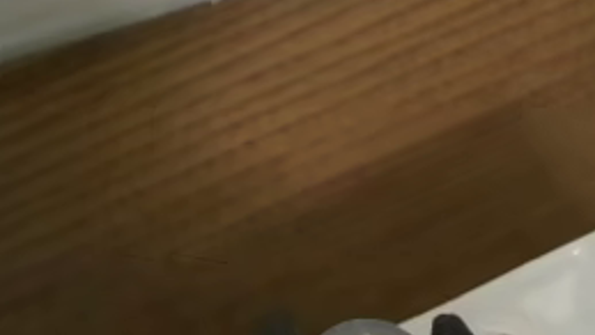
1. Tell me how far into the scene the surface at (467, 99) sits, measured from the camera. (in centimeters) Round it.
25 centimetres
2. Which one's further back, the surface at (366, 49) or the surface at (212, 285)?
the surface at (366, 49)
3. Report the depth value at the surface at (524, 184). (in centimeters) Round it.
24 centimetres
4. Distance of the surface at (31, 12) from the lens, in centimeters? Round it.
24 centimetres
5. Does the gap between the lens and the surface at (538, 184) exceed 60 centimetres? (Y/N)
N
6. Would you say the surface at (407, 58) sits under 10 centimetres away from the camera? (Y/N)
N
